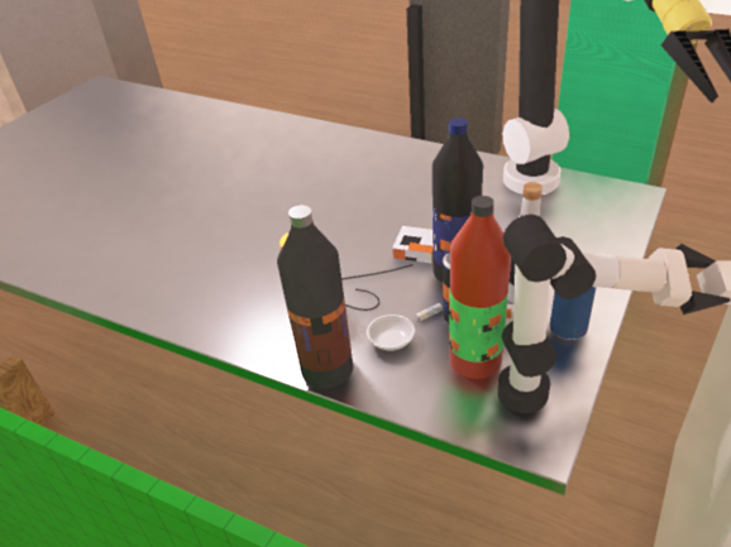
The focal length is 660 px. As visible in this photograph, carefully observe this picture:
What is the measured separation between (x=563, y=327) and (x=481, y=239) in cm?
29.0

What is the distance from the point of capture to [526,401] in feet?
3.196

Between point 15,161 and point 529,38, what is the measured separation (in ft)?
4.206

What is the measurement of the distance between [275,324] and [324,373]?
0.626ft

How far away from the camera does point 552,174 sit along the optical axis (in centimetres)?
145.1

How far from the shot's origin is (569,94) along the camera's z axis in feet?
7.014

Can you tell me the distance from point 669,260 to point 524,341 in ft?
0.794

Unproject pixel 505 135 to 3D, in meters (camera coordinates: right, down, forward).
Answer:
(0.305, -0.301, 1.442)

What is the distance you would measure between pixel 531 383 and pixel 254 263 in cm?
62.2

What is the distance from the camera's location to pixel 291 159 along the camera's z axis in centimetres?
165.2

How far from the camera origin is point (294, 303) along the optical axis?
965 mm

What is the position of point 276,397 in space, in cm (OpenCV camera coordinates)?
(-28.9, 40.3, 216.9)

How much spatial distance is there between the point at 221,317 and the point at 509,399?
542 millimetres

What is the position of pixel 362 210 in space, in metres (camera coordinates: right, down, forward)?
(-0.006, -0.137, 1.459)

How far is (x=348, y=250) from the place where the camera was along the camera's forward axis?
135.0cm

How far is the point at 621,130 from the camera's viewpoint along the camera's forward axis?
2.122m

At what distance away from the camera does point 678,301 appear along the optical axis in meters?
0.917

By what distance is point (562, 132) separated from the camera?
4.579ft
